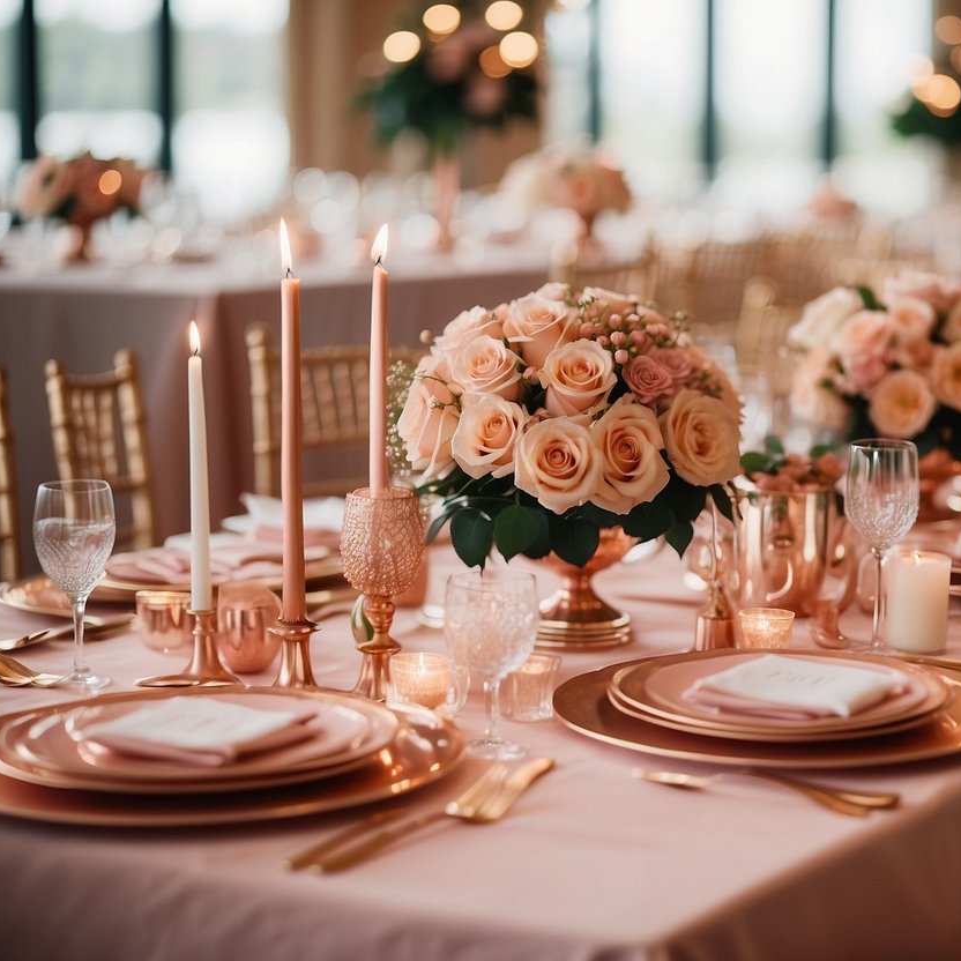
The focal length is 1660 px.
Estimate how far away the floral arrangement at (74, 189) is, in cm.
471.9
